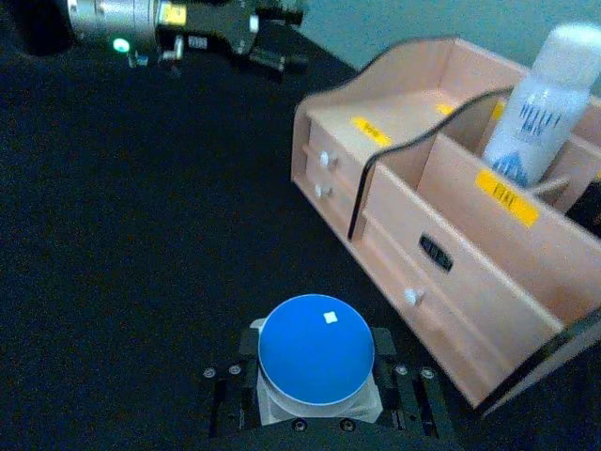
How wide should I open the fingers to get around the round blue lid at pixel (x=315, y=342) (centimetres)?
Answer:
Around 4.7 centimetres
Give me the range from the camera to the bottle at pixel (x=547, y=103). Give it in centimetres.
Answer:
Around 22.9 centimetres
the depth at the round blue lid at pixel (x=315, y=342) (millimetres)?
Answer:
Around 152 millimetres
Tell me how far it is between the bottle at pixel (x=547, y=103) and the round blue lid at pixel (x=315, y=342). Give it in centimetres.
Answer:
Around 20.8 centimetres
